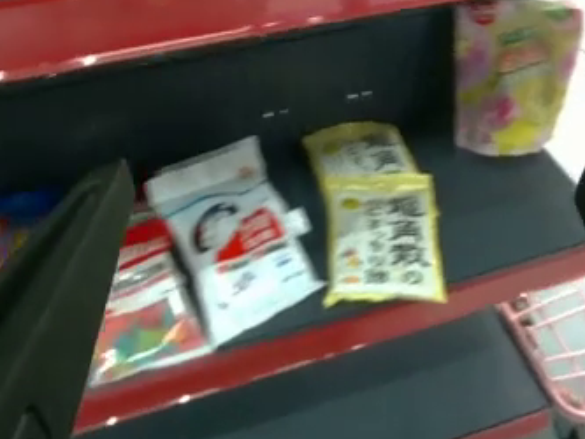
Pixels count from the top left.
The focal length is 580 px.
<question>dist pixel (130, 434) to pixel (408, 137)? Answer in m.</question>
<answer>0.639 metres</answer>
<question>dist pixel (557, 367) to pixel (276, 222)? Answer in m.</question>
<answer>0.689 metres</answer>
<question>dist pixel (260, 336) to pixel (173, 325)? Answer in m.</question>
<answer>0.093 metres</answer>
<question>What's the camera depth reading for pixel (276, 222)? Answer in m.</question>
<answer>0.667 metres</answer>
